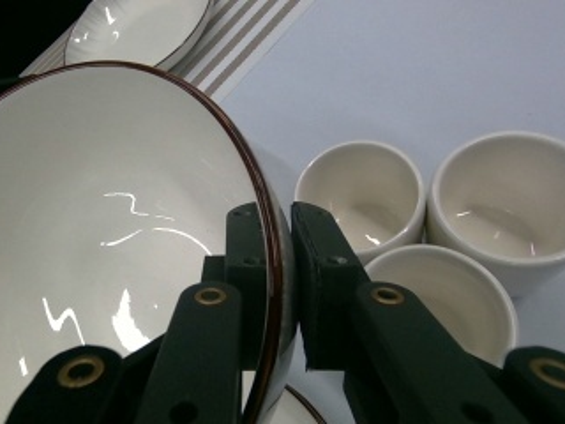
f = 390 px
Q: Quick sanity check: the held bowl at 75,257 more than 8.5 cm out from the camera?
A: yes
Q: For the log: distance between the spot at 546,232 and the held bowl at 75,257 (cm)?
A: about 22.6 cm
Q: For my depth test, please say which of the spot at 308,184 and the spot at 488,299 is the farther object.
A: the spot at 308,184
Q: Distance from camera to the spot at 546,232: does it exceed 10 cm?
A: yes
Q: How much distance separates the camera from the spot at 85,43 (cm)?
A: about 40.7 cm
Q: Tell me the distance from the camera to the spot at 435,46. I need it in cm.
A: about 29.5 cm
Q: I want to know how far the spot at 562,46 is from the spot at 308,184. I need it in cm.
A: about 20.1 cm
